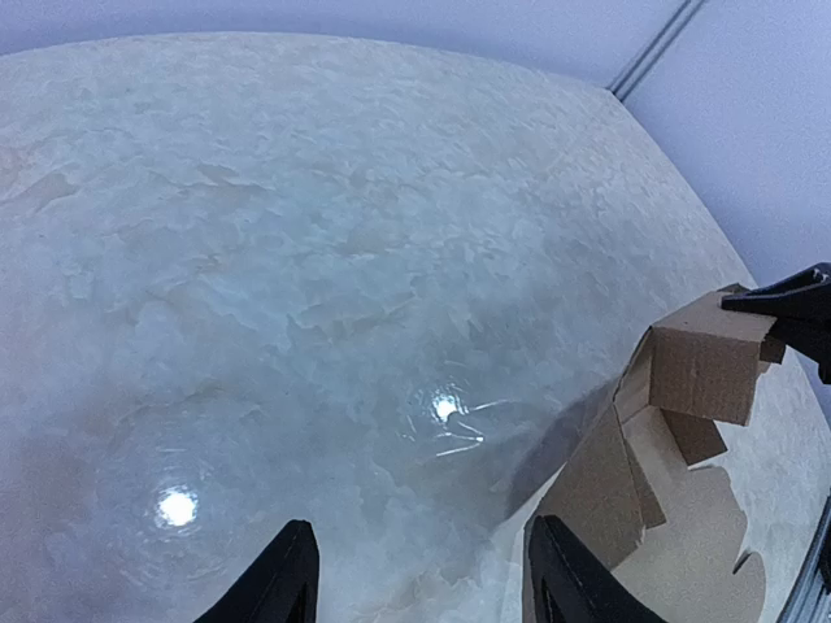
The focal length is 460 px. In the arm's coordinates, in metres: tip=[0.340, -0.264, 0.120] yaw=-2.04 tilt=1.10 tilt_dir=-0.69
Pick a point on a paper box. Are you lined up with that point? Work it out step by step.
Paper box: pixel (701, 369)
Where the gripper would land if lowered straight down: (321, 559)
Gap right in the image: about 0.149 m
Gap up in the image: about 0.071 m
Image right, in the arm's axes = (cos(yaw), sin(yaw)) = (cos(-2.04), sin(-2.04)) = (-0.452, -0.892)
Image up, in the arm's axes = (-sin(yaw), cos(yaw)) = (0.892, -0.452)
Move = gap right * image right + gap up * image up = 0.149 * (-0.452, -0.892) + 0.071 * (0.892, -0.452) = (-0.004, -0.165) m
New position = tip + move = (0.340, -0.264) + (-0.004, -0.165) = (0.336, -0.429) m
Length of the move = sqrt((-0.004)^2 + (-0.165)^2) = 0.165 m
Lined up (within 0.02 m)? 0.165 >= 0.02, so no
